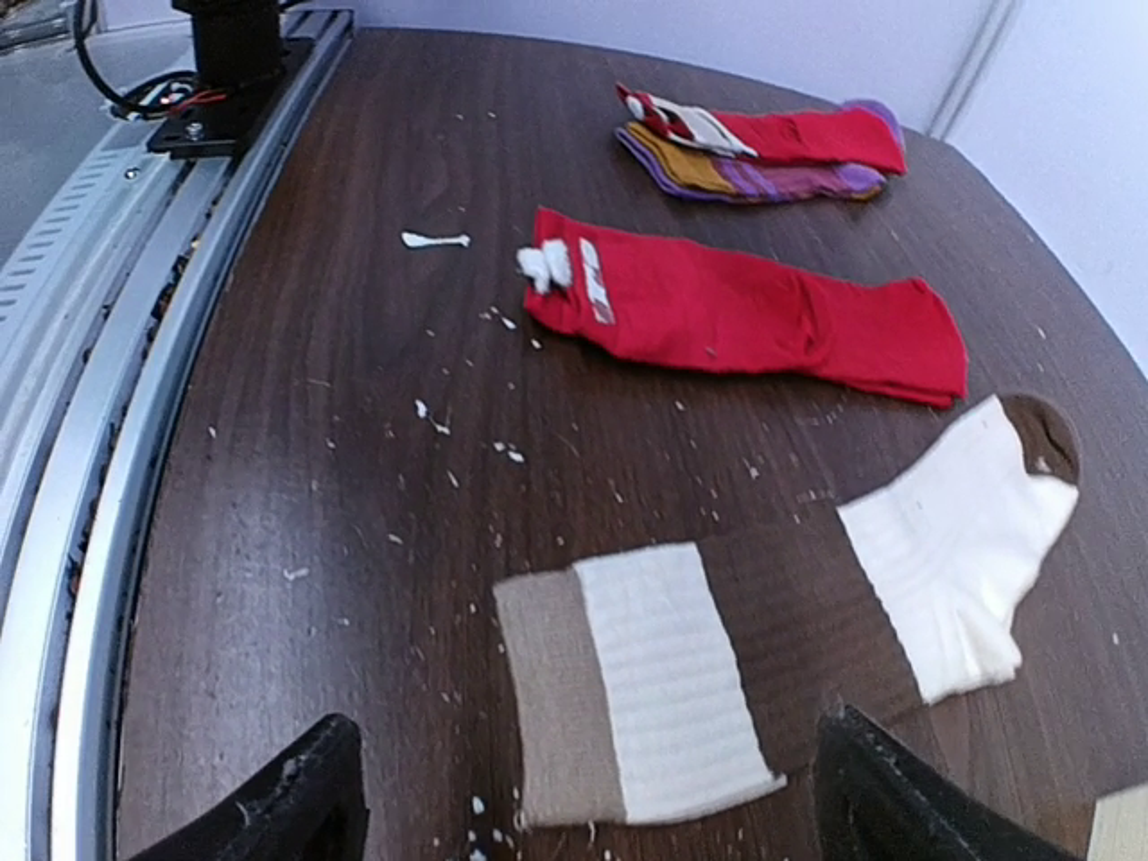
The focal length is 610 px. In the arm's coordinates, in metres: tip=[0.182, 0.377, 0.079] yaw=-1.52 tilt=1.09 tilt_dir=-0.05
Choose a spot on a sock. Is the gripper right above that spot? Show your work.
Sock: at (678, 668)
Where the gripper would land: (541, 786)
Error right in the picture ≈ 0.041 m
Error up in the picture ≈ 0.036 m
Picture right, in the arm's axes = (cos(yaw), sin(yaw)) = (cos(-1.52), sin(-1.52)) = (0.051, -0.999)
Picture up, in the arm's axes = (-sin(yaw), cos(yaw)) = (0.999, 0.051)
Move = error right × picture right + error up × picture up = 0.041 × (0.051, -0.999) + 0.036 × (0.999, 0.051) = (0.038, -0.039) m
New position = tip + move = (0.182, 0.377) + (0.038, -0.039) = (0.220, 0.338) m
Length of the move = √(0.038² + (-0.039)²) = 0.054 m
Lined up (within 0.02 m)? 0.054 ≥ 0.02, so no
